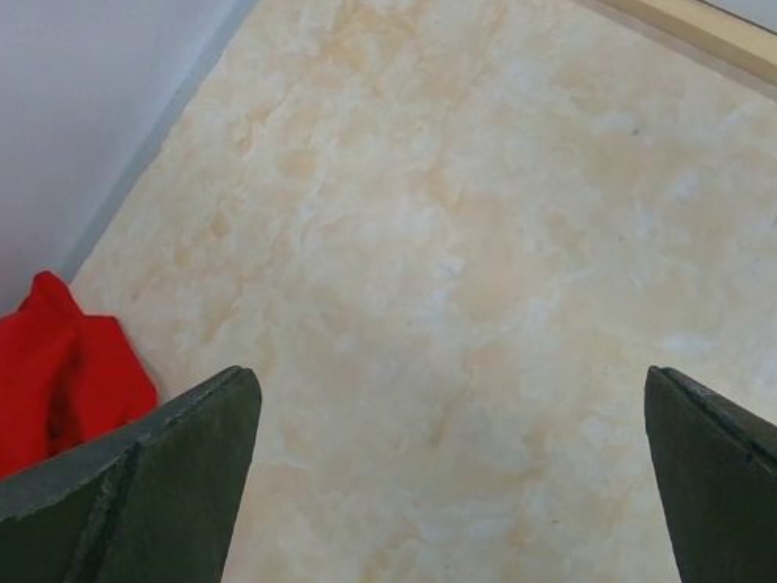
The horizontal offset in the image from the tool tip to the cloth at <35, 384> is 26.8 cm to the left.
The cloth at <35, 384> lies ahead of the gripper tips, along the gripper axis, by 15.6 cm.
